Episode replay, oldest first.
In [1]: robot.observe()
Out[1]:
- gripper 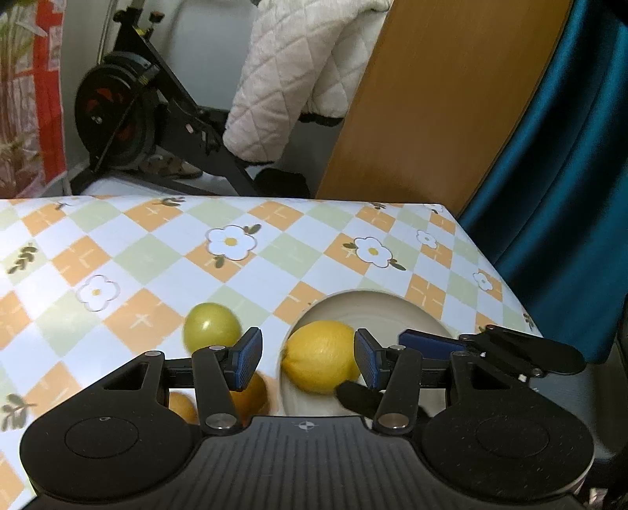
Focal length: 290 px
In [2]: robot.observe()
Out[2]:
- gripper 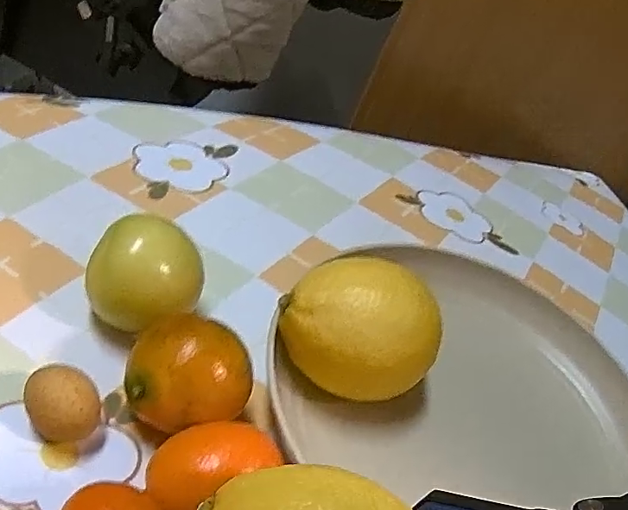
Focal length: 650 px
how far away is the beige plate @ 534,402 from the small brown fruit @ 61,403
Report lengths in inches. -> 8.3 in.
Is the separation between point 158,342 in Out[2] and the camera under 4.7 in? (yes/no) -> No.
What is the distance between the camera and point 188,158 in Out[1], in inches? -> 37.8 in.
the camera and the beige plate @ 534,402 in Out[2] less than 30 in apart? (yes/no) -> Yes.
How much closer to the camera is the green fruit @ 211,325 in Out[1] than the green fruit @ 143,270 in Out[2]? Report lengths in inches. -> 1.4 in.
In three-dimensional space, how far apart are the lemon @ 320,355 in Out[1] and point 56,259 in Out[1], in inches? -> 11.1 in.
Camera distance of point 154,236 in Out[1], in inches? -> 11.4 in.
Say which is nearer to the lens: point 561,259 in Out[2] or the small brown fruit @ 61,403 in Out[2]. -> The small brown fruit @ 61,403 in Out[2].
